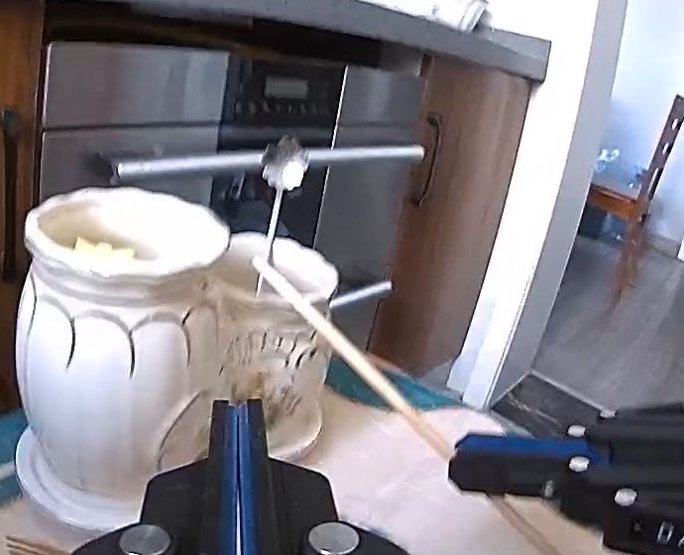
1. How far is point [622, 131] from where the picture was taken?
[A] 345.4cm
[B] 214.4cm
A
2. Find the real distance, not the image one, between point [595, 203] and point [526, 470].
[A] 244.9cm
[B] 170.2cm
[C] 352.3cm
A
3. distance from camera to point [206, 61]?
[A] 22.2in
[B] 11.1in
A
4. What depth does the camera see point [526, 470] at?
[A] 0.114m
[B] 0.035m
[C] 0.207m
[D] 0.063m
C
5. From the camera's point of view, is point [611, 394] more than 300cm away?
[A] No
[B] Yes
A
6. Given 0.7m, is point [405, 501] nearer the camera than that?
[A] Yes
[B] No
A
